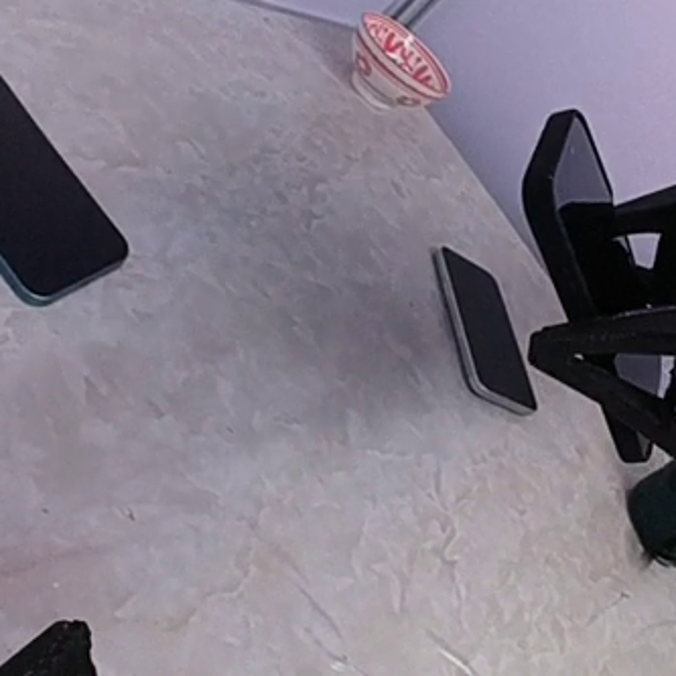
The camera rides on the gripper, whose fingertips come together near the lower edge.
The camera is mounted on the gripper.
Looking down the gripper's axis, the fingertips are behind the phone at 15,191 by 24.1 cm.
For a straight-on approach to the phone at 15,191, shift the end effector 18.0 cm left and 0.2 cm up.
